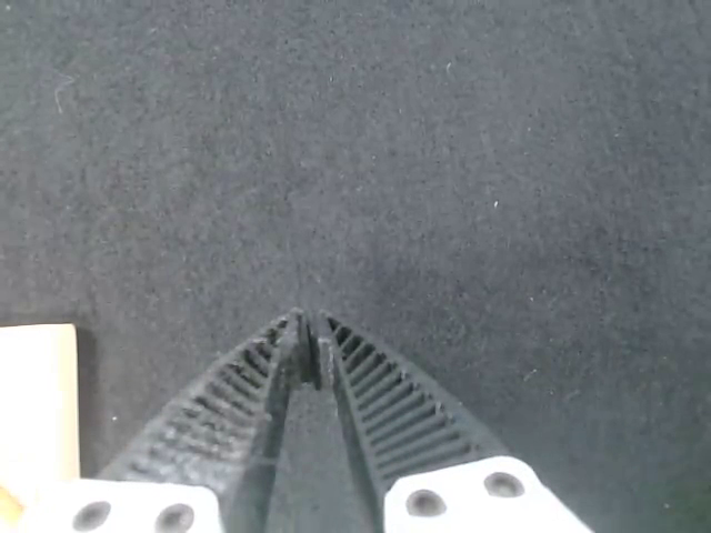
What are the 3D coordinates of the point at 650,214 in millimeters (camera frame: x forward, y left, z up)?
(154, -92, 14)

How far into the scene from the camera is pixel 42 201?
0.531ft

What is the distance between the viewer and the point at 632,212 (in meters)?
0.155

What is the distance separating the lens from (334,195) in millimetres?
159

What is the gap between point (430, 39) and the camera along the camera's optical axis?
0.540 ft

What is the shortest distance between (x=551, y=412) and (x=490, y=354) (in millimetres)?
24

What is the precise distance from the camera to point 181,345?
0.154 meters

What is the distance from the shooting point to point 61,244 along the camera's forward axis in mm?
160

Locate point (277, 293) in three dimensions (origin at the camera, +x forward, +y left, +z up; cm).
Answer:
(15.5, 2.2, -1.1)

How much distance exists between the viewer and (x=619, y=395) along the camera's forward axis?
0.148 metres

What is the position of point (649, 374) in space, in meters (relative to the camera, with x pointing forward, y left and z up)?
(0.148, -0.088, -0.034)

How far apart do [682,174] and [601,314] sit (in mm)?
51

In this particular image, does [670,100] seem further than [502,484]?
Yes

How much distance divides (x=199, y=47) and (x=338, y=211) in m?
0.072

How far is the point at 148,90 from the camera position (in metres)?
0.165

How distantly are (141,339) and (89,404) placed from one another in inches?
0.97

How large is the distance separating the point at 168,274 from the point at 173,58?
2.81 inches

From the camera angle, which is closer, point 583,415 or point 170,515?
point 170,515

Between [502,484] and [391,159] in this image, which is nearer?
[502,484]

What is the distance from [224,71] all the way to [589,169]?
12.0 centimetres

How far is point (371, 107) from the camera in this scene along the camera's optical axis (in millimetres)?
162
